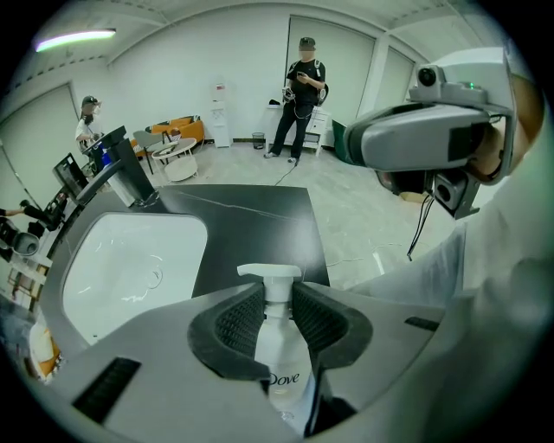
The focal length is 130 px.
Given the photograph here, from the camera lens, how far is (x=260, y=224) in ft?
0.751

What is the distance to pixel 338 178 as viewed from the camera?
187.6 cm

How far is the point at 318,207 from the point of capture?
4.725 feet

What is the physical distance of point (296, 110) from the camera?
1537mm

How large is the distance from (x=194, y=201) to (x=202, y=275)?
0.171 meters

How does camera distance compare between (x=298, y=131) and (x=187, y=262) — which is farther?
(x=298, y=131)

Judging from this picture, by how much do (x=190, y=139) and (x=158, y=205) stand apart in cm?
195.3

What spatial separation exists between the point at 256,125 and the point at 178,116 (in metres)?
1.854

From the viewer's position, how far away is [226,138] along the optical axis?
2337 mm

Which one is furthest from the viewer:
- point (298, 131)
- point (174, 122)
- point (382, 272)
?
point (174, 122)

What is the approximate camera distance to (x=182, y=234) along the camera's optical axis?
0.234 m

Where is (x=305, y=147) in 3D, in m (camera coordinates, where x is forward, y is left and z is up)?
(2.562, -0.621, 1.578)

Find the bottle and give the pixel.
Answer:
(283, 363)

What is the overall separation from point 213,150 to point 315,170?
2.049 m

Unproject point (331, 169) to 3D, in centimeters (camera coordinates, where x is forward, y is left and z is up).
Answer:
(205.8, -92.2, 88.5)

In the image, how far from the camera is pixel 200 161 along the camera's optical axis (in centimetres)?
201.8

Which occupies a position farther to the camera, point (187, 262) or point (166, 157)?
point (166, 157)

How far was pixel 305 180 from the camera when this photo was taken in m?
1.765
